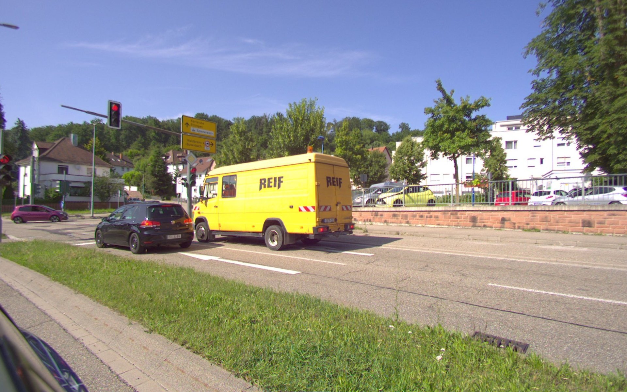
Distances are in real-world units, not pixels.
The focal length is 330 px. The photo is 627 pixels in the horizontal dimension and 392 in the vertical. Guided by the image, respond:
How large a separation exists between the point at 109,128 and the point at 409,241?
588 inches

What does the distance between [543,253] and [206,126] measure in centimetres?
1788

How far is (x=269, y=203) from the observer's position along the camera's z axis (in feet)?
32.2

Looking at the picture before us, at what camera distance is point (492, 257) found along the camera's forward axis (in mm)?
8219

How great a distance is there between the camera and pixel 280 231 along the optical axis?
9503 millimetres

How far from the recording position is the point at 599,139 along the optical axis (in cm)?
2550

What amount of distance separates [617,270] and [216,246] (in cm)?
1037

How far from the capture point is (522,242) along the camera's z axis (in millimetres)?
10464

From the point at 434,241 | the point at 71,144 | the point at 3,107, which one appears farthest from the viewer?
the point at 71,144

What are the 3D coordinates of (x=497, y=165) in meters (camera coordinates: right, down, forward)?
(24.82, -3.75, 42.85)

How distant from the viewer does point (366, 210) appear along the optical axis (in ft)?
56.7

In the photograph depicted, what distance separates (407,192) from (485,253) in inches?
304

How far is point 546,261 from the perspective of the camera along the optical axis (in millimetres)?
7472

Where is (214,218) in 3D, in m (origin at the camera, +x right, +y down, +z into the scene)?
(-3.32, 0.80, 11.52)

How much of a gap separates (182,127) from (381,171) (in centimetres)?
3710

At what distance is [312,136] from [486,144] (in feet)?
35.0

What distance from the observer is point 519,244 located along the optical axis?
32.9 ft

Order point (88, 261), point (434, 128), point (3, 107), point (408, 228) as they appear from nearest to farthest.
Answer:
point (88, 261)
point (408, 228)
point (434, 128)
point (3, 107)

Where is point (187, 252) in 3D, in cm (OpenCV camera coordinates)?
(-362, 166, 971)

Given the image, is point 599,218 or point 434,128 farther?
point 434,128

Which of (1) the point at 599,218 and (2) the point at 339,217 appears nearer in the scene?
(2) the point at 339,217

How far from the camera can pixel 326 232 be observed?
355 inches

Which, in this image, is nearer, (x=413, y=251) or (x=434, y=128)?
(x=413, y=251)
